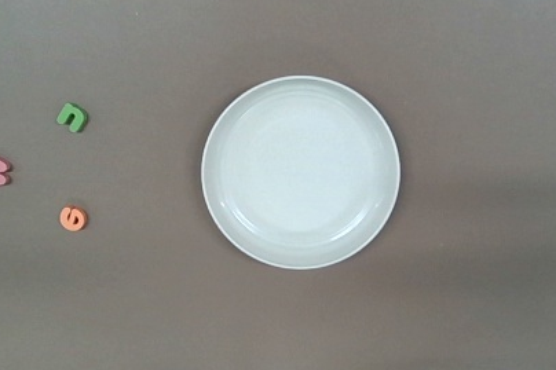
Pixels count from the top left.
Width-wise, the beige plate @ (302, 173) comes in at 20.0 centimeters.
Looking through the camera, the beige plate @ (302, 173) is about 55.4 centimeters away.
